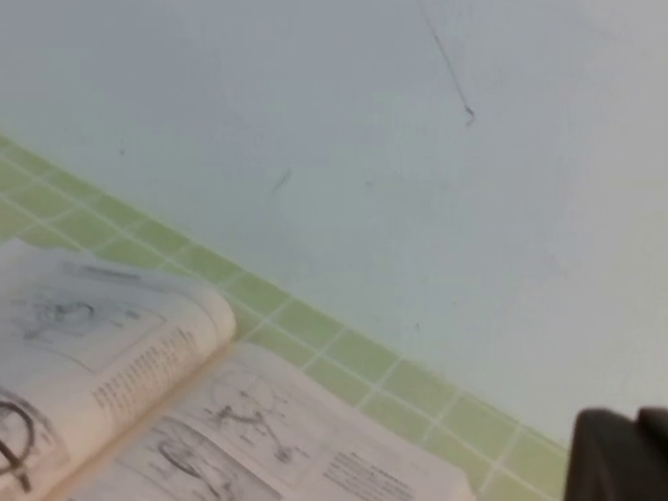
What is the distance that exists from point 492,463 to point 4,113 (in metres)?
0.477

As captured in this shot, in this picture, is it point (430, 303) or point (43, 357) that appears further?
point (430, 303)

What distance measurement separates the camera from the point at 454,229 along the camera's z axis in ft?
1.747

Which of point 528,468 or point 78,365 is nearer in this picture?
point 78,365

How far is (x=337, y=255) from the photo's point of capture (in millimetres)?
584

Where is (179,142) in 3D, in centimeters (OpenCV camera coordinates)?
(-11.5, -8.1, 60.6)

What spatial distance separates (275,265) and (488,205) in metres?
0.177

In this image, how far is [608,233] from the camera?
48.8 centimetres

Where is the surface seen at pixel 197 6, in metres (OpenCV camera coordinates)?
(-0.092, -0.164, 0.548)

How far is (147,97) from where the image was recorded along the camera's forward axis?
0.602m

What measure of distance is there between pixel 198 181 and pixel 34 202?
121 millimetres

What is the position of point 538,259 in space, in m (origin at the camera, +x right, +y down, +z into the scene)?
(0.127, 0.005, 0.515)

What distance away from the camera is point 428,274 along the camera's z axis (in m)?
0.555

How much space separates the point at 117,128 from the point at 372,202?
0.216 meters

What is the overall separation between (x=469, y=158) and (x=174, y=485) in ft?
0.849

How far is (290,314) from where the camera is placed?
0.595 m

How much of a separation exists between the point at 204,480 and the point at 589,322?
256mm

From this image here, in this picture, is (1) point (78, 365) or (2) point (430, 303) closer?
(1) point (78, 365)

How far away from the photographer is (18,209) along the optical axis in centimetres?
58.8

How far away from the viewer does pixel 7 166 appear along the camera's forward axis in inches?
24.73

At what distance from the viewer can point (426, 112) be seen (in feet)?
1.666
